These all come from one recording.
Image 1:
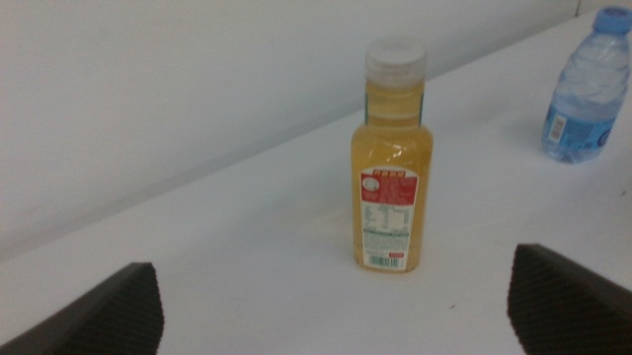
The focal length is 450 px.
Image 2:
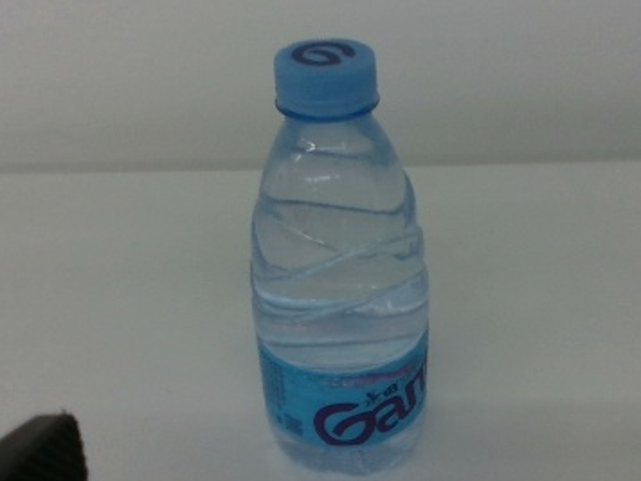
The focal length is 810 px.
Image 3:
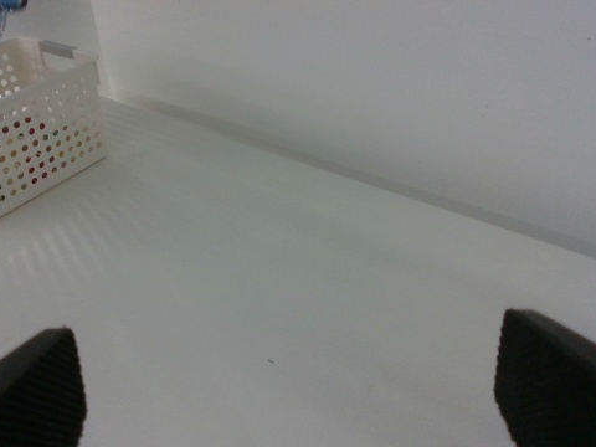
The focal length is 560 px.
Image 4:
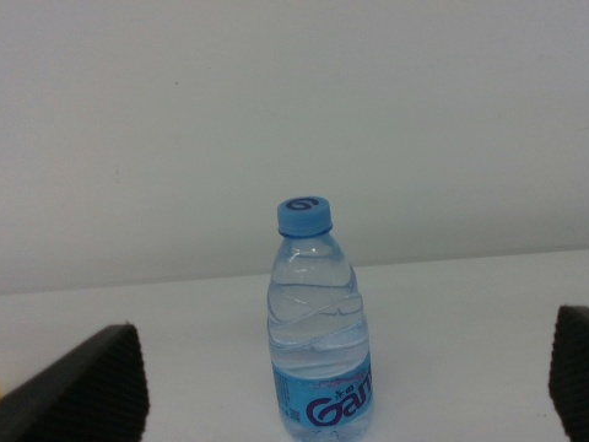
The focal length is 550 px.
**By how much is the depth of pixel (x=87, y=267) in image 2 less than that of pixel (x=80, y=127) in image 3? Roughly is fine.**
12 in.

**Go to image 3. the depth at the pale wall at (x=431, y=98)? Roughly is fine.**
~26 in.

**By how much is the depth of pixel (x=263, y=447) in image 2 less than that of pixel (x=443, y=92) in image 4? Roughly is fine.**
10 in.

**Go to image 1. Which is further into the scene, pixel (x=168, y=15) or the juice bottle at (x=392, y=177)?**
Pixel (x=168, y=15).

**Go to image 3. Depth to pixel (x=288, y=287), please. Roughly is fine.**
~23 in.

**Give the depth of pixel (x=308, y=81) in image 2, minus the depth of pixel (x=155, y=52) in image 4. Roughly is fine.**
-13 in.

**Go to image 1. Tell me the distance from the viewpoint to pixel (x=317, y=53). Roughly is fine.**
~23 in.

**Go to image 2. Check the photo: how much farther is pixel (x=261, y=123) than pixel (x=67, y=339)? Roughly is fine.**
~7 in.

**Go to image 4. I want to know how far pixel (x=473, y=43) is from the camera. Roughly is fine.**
~22 in.

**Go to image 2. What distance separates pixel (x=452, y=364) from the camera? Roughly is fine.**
~14 in.

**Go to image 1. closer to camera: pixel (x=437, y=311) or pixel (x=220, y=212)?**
Pixel (x=437, y=311).

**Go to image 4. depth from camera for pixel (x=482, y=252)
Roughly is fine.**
~25 in.

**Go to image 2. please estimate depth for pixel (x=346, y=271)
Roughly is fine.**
~10 in.

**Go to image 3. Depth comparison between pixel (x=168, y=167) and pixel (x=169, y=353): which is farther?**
Pixel (x=168, y=167).

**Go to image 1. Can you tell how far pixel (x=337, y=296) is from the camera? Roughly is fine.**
~15 in.

